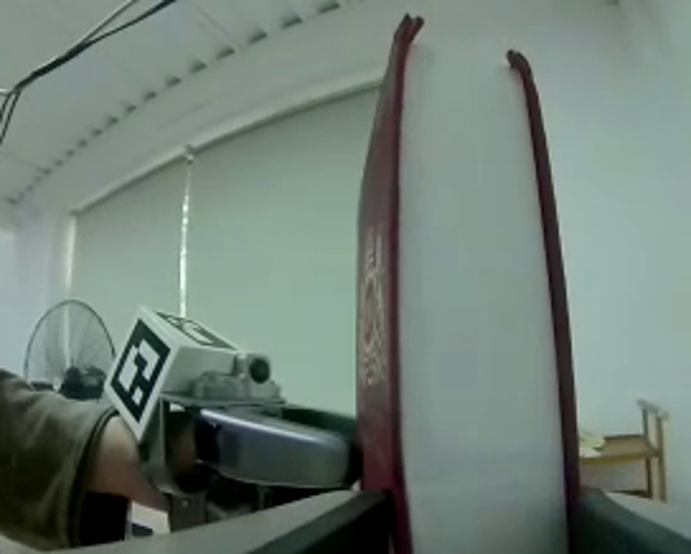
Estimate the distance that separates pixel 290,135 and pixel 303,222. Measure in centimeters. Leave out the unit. 60.5
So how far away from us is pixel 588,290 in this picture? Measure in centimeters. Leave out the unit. 126.7
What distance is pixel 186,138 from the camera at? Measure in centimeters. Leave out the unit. 274.2
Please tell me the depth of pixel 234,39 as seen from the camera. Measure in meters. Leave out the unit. 2.377
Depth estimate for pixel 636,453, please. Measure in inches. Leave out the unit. 33.7
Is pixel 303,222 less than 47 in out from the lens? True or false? false
